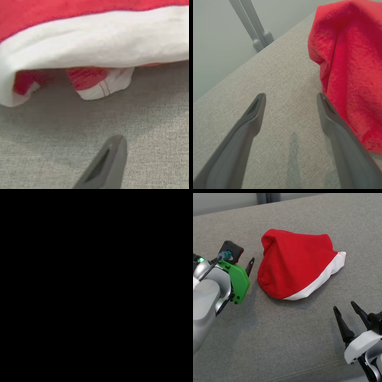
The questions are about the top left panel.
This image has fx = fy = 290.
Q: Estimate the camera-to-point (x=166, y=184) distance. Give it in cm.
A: About 15.8 cm
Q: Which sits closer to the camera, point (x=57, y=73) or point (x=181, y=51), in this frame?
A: Point (x=181, y=51)
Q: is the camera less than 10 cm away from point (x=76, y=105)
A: No
